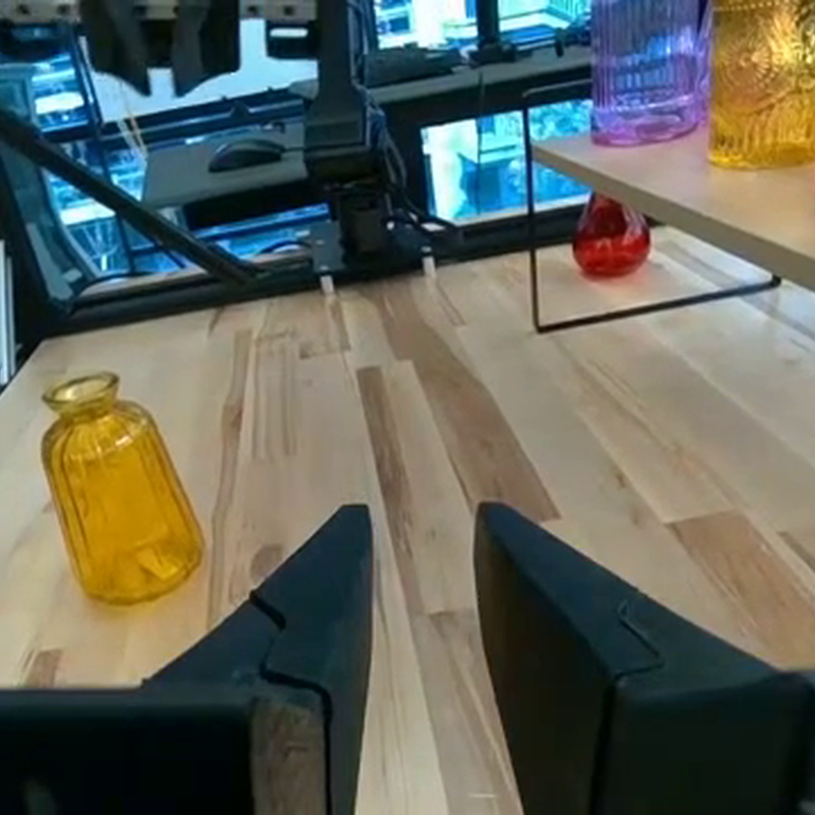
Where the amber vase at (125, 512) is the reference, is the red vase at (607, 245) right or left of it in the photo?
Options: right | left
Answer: right
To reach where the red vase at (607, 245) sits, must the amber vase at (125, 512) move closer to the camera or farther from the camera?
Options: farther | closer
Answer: farther
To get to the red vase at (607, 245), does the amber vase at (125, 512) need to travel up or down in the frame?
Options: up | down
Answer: up
